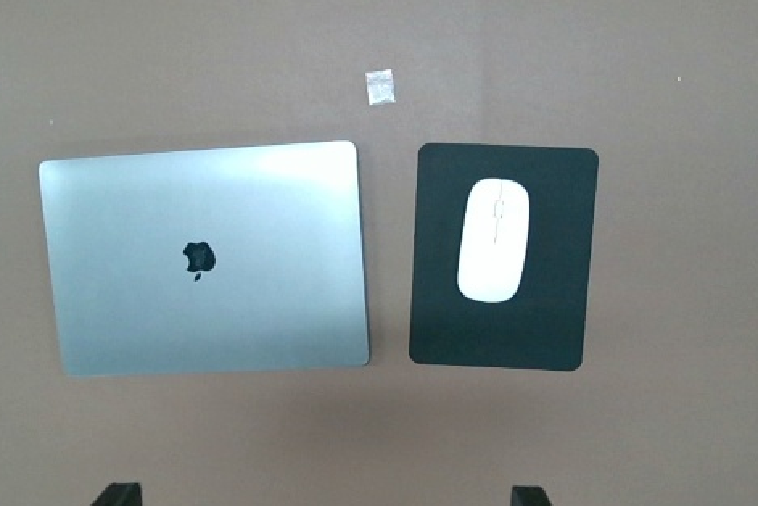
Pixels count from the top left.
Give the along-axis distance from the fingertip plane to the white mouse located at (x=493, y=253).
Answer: 419 mm more.
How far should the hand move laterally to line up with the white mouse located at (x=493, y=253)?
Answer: Close to 126 mm to the right.
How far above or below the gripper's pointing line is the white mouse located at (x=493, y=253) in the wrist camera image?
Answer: Should be 36 mm up.
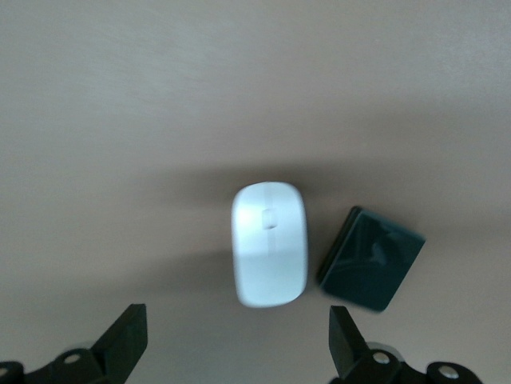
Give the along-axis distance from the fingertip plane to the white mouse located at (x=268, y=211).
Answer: 97 mm more.
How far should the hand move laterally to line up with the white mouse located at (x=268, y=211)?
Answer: Close to 19 mm to the right.
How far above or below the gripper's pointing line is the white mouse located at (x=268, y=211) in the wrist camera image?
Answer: Should be 41 mm up.
